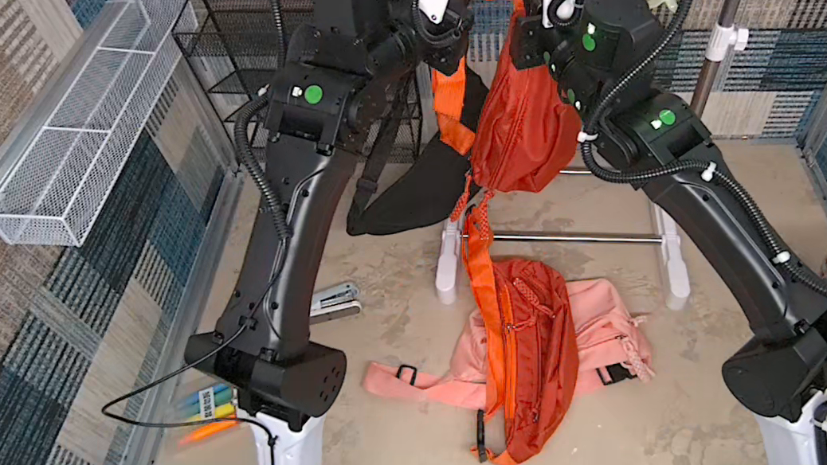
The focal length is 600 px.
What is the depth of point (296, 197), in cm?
48.5
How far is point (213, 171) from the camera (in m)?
1.210
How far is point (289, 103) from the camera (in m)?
0.492
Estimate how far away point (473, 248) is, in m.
1.011
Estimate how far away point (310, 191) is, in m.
0.485
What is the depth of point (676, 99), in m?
0.557
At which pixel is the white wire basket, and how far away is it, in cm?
(146, 44), 90.7 cm
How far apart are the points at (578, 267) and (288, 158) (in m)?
0.655
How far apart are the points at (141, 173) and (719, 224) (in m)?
0.884
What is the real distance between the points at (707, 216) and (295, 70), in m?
0.369
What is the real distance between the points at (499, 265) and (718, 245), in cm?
48.5
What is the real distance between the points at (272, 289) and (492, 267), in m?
0.514
